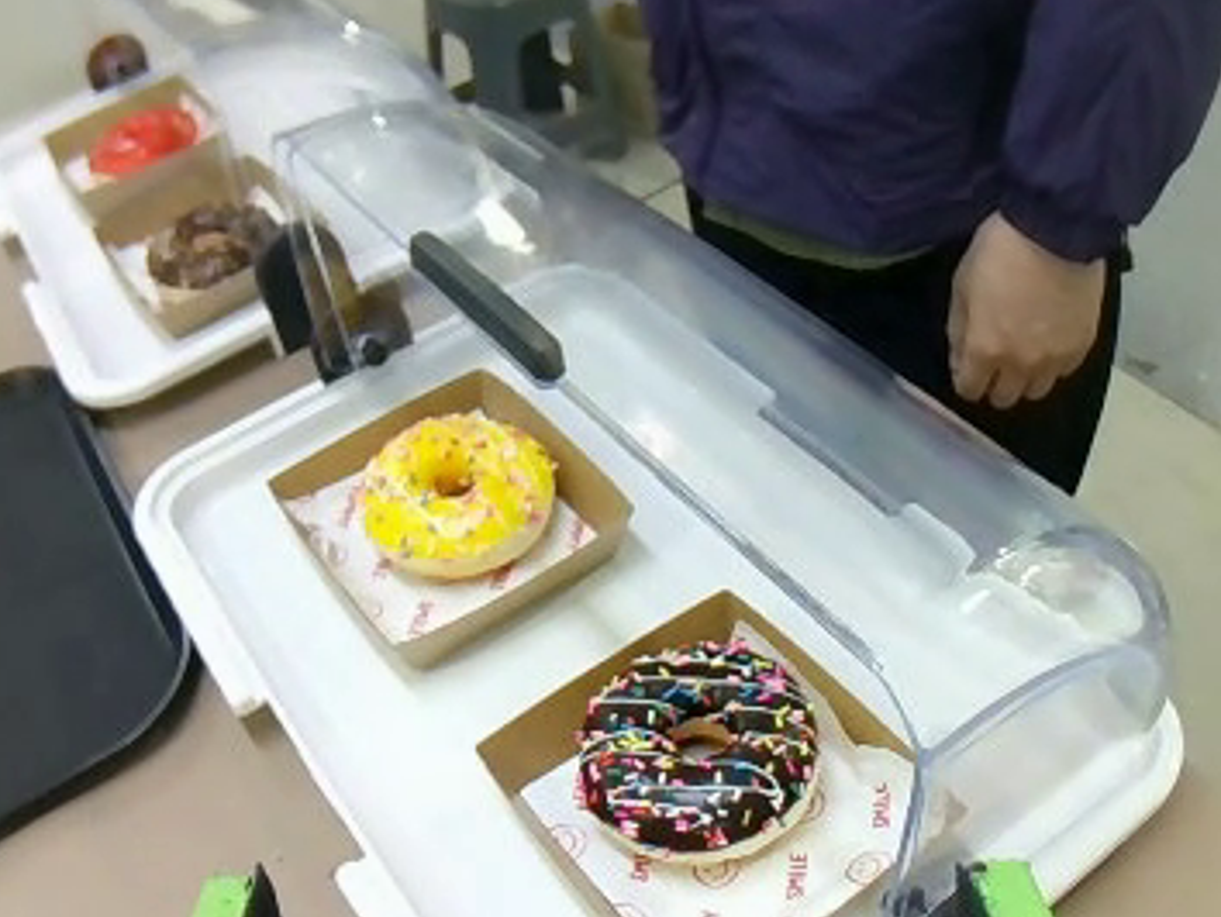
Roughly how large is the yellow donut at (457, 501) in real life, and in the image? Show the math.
Real size ≈ 9.2 cm
Edge pixels: (363, 496), (553, 496)
Apparent size = 553 − 363 = 190 px
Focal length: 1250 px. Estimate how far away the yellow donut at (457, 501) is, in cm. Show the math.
Distance = focal length × real size ÷ apparent size = 1250 × 9.2 ÷ 190 = 60.5 cm
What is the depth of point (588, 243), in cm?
51.2
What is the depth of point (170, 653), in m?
0.57
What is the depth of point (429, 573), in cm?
56.5
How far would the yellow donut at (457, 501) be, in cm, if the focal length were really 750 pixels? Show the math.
Distance = focal length × real size ÷ apparent size = 750 × 9.2 ÷ 190 = 36.3 cm
